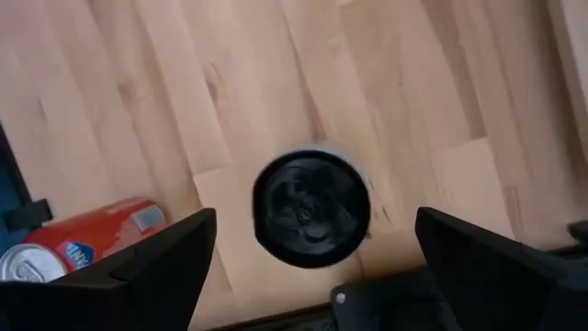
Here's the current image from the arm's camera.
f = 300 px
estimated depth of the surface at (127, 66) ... 11.7in
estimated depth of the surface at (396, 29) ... 10.3in
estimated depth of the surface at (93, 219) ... 9.3in
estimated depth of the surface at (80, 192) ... 12.7in
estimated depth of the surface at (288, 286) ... 12.0in
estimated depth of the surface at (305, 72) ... 10.9in
